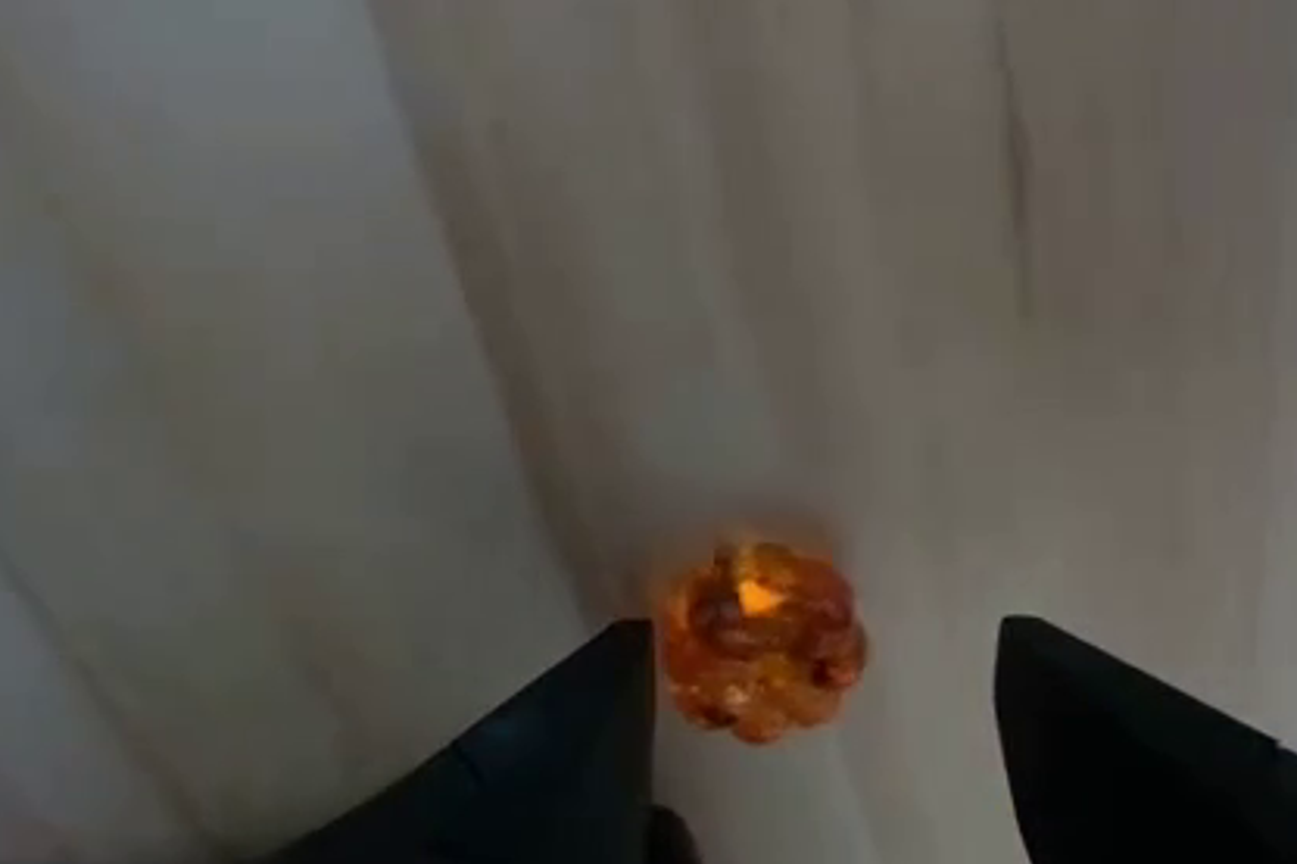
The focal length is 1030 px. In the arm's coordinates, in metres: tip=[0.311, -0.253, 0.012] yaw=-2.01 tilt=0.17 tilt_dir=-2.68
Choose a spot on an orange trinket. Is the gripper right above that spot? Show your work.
Orange trinket: at (762, 644)
Going straight down, the gripper lands at: (803, 633)
Offset right in the image ≈ -0.005 m
Offset up in the image ≈ 0.000 m
Image right, in the arm's axes = (cos(yaw), sin(yaw)) = (cos(-2.01), sin(-2.01)) = (-0.425, -0.905)
Image up, in the arm's axes = (-sin(yaw), cos(yaw)) = (0.905, -0.425)
Move = offset right × image right + offset up × image up = -0.005 × (-0.425, -0.905) + 0.000 × (0.905, -0.425) = (0.002, 0.005) m
Target = tip + move = (0.311, -0.253) + (0.002, 0.005) = (0.313, -0.248) m
Length of the move = √(0.002² + 0.005²) = 0.005 m
Lined up (within 0.02 m)? 0.005 < 0.02, so yes
